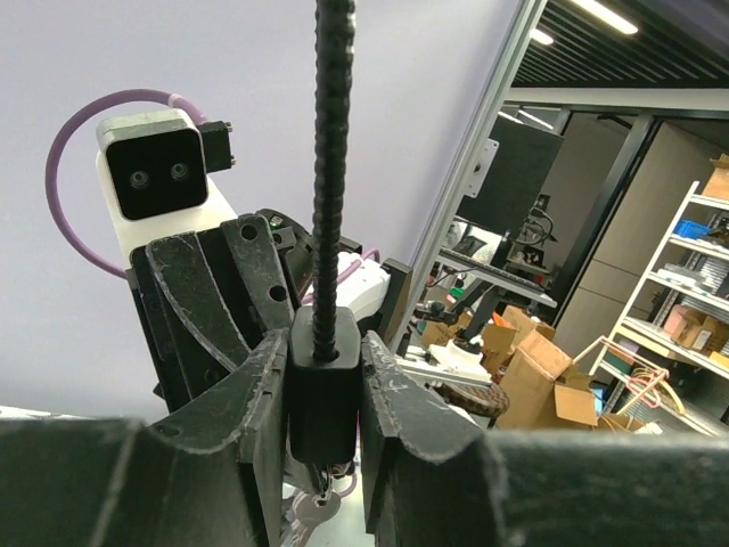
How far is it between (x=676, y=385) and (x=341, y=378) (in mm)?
4498

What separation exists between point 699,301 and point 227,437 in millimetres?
4596

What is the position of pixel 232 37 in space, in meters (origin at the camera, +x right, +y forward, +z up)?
(-0.185, 0.672, 0.330)

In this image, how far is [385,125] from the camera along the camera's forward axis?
78.8 cm

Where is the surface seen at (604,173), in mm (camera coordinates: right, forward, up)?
(2532, 5380, 1058)

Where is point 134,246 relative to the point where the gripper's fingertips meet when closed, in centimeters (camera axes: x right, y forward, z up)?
(-9.4, 7.2, 3.3)

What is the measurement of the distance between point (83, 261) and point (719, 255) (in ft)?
14.083

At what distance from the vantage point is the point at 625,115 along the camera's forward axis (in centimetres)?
497.6

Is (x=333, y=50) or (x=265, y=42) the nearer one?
(x=333, y=50)

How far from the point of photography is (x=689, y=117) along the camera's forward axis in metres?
4.421

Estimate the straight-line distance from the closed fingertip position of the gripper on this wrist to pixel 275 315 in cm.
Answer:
5.1

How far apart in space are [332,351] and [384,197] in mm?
725

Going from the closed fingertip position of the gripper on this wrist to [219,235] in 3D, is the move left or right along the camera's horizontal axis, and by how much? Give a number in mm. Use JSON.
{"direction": "left", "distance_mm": 51}

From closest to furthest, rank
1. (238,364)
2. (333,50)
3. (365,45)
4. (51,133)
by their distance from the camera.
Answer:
(333,50), (238,364), (51,133), (365,45)

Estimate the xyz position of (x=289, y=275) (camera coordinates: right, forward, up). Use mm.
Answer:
(-37, 241, -1)

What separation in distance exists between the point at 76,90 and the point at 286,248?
22.44 inches

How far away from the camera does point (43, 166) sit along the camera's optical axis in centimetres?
64.4

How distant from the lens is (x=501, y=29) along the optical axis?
31.46 inches

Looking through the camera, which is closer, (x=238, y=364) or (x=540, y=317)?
(x=238, y=364)

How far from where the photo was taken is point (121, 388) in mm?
780

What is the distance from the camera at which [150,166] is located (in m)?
0.211

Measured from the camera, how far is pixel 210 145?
230mm

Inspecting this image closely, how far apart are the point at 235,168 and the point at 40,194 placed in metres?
0.275

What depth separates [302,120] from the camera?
2.435 ft

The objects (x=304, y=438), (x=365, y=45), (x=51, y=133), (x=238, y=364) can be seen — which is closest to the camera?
(x=304, y=438)

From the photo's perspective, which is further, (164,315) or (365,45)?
(365,45)

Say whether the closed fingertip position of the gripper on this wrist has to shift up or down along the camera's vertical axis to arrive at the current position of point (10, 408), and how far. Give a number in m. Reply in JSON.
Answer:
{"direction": "down", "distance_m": 0.187}
